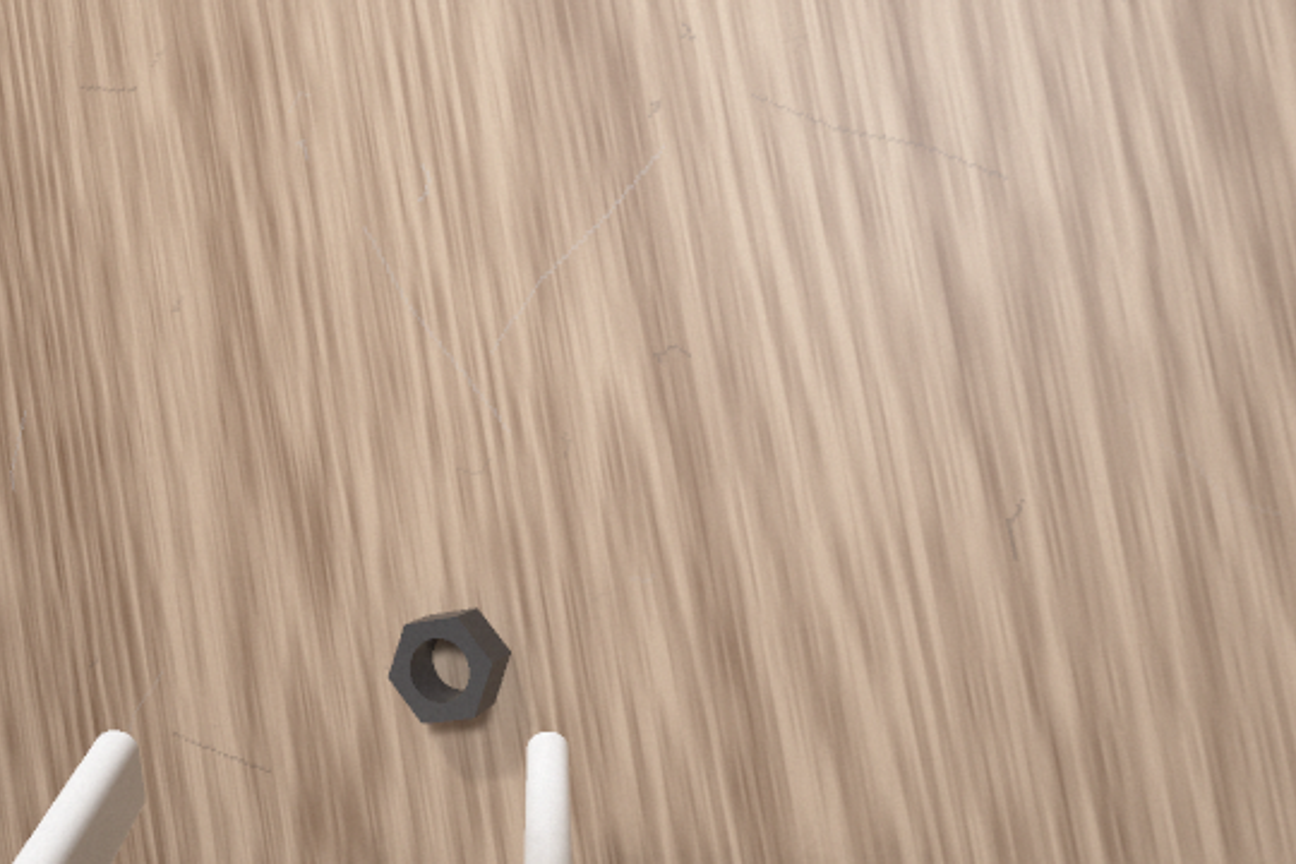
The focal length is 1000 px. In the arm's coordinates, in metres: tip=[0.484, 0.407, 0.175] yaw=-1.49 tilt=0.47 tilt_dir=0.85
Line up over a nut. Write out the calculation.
Nut: at (426, 678)
Where the gripper would land: (590, 613)
Gap right in the picture ≈ -0.032 m
Gap up in the picture ≈ -0.014 m
Picture right, in the arm's axes = (cos(yaw), sin(yaw)) = (cos(-1.49), sin(-1.49)) = (0.081, -0.997)
Picture up, in the arm's axes = (-sin(yaw), cos(yaw)) = (0.997, 0.081)
Move = gap right × picture right + gap up × picture up = -0.032 × (0.081, -0.997) + (-0.014) × (0.997, 0.081) = (-0.017, 0.031) m
Target = tip + move = (0.484, 0.407) + (-0.017, 0.031) = (0.467, 0.438) m
Distance to move = √((-0.017)² + 0.031²) = 0.035 m
Lined up to begin with (within 0.02 m)? 0.035 ≥ 0.02, so no
